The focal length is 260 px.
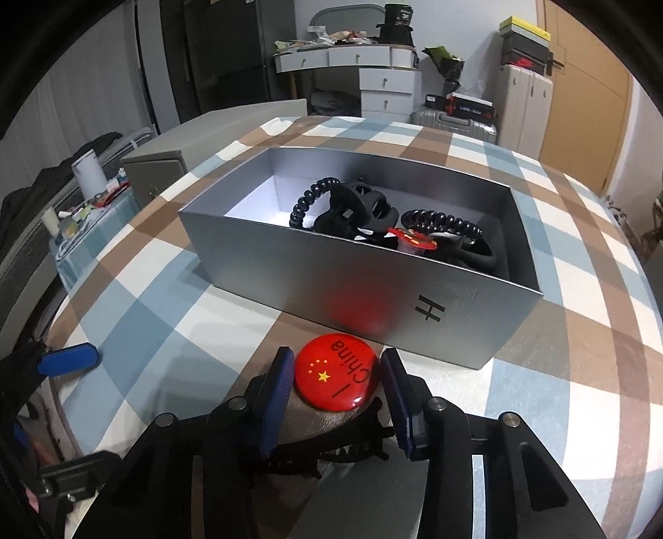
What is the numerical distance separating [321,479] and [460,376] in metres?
0.086

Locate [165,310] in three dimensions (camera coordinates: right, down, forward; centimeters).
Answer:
(-12.7, 1.6, 15.5)

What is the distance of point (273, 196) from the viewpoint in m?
0.202

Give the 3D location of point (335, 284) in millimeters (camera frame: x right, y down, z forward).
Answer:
(-2, -2, 112)

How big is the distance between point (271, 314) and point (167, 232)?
6.86 inches

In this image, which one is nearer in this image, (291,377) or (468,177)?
(291,377)

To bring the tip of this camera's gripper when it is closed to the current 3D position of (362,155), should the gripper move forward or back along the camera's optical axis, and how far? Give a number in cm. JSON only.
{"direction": "forward", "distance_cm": 2.5}

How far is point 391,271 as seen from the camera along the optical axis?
93mm

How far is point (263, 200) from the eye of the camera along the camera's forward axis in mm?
192

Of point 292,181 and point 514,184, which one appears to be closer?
point 292,181

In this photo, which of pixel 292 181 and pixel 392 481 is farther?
pixel 292 181

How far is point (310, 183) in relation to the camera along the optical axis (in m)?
0.186

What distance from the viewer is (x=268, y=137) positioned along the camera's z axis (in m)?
0.407

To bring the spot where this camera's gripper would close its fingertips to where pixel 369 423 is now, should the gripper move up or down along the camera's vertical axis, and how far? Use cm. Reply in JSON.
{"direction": "down", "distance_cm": 2.5}

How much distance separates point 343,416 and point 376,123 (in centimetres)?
52.3

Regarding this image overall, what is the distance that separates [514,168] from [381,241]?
1.121 feet

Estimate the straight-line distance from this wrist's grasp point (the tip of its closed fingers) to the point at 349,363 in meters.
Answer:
0.011

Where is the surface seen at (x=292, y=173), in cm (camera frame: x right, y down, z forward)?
(-3.6, -9.0, 18.4)

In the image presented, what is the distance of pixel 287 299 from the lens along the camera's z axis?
13.8cm

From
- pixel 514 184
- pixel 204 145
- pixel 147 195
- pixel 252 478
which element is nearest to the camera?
pixel 252 478

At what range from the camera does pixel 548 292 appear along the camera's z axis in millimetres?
149

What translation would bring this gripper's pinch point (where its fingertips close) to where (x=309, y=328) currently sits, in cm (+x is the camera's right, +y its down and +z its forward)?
(-1.8, -1.4, 1.4)

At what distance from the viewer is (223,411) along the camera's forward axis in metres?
0.070

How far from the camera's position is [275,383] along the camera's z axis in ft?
0.293

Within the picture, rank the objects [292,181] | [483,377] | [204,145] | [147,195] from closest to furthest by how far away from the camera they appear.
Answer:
[483,377] < [292,181] < [204,145] < [147,195]

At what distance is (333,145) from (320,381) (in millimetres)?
346

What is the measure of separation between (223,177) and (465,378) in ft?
0.618
